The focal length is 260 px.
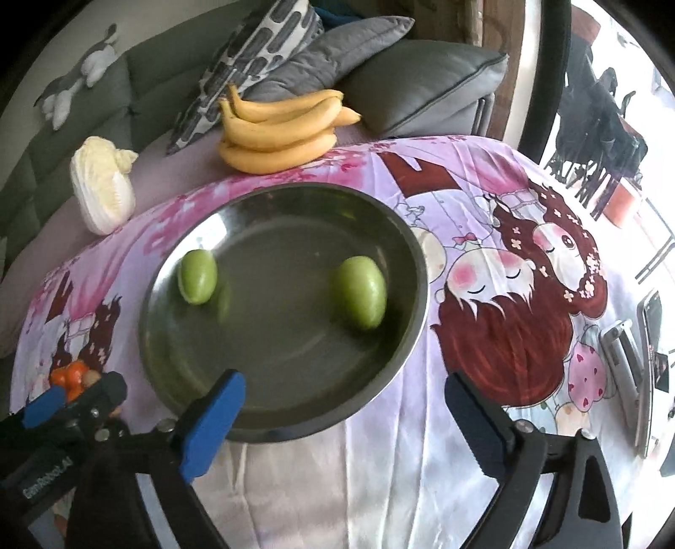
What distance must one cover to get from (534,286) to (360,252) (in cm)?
17.0

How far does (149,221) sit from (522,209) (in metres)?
0.511

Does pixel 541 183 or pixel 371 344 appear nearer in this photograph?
pixel 371 344

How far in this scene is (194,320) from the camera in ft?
0.676

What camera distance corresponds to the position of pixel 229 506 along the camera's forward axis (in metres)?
0.123

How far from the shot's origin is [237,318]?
0.674 ft

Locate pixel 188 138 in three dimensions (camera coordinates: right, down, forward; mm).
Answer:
(-322, -332, 396)

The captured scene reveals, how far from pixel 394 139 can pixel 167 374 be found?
1.443 ft

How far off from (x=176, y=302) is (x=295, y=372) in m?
0.137

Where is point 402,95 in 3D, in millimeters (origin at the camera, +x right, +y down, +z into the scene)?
(100, -336, 326)

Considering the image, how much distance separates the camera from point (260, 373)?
0.585ft

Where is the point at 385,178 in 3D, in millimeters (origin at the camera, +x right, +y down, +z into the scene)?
(53, -147, 293)

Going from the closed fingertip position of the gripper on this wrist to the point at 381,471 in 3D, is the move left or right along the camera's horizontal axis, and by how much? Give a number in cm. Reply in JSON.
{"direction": "right", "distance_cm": 2.3}

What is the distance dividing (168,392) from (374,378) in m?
0.139

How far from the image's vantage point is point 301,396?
167mm

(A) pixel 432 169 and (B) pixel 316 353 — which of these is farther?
(A) pixel 432 169

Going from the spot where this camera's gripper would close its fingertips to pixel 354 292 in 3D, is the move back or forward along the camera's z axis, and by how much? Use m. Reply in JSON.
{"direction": "forward", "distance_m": 0.047}

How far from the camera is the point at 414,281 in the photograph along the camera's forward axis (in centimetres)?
17.4

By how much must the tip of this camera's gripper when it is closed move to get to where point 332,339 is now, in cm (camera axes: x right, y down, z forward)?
(-0.9, -0.6, 6.0)

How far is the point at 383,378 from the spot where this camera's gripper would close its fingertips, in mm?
24

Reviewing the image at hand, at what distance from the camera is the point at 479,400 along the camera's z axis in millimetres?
78

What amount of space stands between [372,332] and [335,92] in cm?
39.9

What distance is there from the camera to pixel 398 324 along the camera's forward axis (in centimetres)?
17.3

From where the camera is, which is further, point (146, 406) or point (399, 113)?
point (399, 113)

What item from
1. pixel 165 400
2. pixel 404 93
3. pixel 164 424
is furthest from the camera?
pixel 404 93

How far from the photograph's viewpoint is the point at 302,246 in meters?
0.242

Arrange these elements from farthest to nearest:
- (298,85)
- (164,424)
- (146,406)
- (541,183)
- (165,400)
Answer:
1. (298,85)
2. (541,183)
3. (146,406)
4. (165,400)
5. (164,424)
